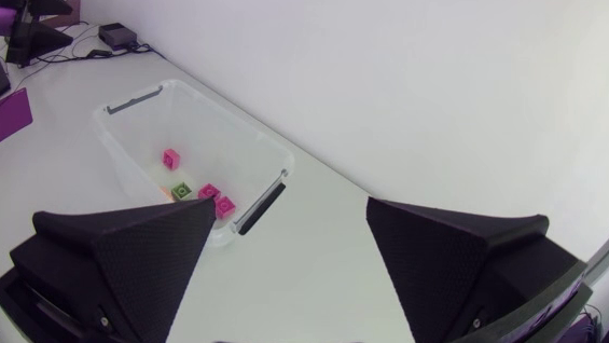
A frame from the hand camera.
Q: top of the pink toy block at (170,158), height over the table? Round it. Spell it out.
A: four centimetres
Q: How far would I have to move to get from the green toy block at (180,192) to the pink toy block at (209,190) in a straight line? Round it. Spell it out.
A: six centimetres
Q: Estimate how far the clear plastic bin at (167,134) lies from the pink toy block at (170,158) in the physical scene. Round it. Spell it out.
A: five centimetres
